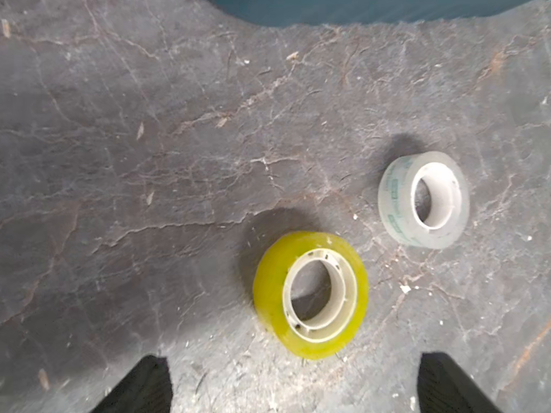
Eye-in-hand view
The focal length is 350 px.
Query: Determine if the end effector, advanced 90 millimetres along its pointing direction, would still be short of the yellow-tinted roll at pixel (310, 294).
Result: No.
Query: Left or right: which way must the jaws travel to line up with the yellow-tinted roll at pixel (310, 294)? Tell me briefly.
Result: I'd say right.
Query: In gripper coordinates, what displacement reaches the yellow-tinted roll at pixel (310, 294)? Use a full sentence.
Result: The gripper should go 11 millimetres right, 34 millimetres down and 64 millimetres forward.
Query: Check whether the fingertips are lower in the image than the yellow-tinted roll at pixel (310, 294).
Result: Yes.
